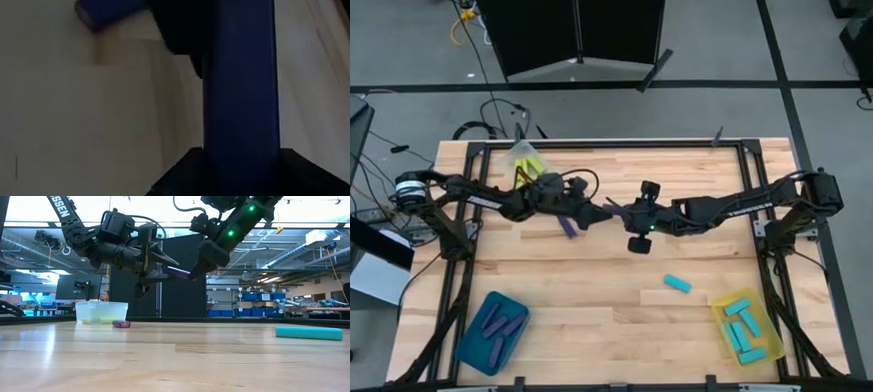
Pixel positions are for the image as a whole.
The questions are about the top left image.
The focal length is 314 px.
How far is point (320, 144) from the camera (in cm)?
29.4
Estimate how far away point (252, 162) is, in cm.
9.6
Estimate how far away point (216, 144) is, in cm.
9.7
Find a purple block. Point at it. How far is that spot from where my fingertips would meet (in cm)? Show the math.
Where the fingertips would meet: pixel (240, 162), depth ≈ 10.9 cm
Purple block: pixel (239, 175), depth ≈ 9.6 cm
Forward = object depth - fingertip depth = 9.6 - 10.9 = -1.3 cm
Right of the fingertips ≈ -0.2 cm
Down from the fingertips ≈ 0.2 cm
Total distance = √(forward² + right² + down²) = √((-1.3)² + (-0.2)² + 0.2²) = 1.3 cm
